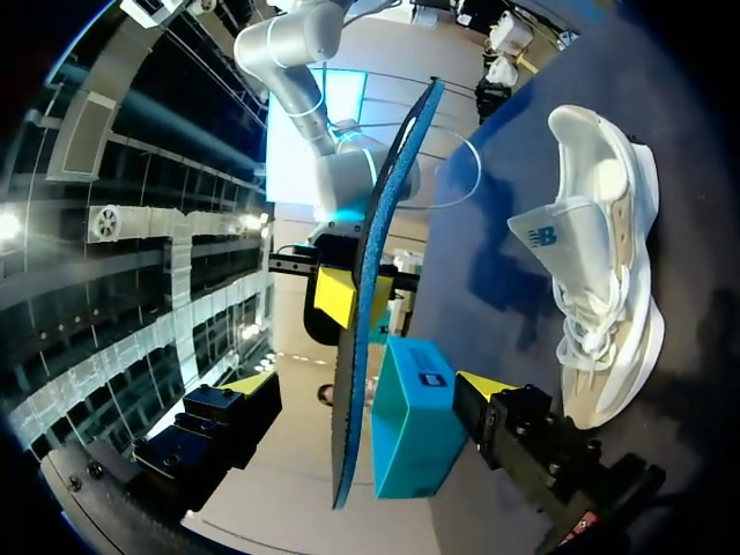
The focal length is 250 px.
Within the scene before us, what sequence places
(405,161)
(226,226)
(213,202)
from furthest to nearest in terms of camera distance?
(226,226) > (213,202) > (405,161)

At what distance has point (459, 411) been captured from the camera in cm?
9.4

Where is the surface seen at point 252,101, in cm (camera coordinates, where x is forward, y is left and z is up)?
(425.3, 282.9, 447.0)

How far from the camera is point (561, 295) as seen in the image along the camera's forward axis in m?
0.15

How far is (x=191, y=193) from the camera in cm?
377.6

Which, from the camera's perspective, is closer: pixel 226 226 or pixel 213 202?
pixel 213 202

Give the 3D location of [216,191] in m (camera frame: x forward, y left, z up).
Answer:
(4.456, 3.399, 2.069)

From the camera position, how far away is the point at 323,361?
110.79 inches

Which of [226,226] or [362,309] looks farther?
[226,226]

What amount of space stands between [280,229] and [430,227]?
1.72 metres

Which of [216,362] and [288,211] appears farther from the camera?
[216,362]

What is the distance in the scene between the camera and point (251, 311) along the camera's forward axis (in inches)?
254.53

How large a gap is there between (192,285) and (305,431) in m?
4.20

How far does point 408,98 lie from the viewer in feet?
5.92

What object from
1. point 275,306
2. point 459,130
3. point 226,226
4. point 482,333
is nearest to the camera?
point 482,333

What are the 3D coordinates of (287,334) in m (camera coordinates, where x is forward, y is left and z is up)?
(2.703, 0.941, -0.599)

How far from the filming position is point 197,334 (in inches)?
175.76

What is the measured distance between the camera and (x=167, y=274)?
355.1cm

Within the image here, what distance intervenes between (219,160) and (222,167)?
8.20 inches

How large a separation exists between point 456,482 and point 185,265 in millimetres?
5396

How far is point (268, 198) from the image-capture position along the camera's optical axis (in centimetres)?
170.2

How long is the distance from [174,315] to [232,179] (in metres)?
3.38

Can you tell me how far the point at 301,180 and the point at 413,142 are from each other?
5.841 ft
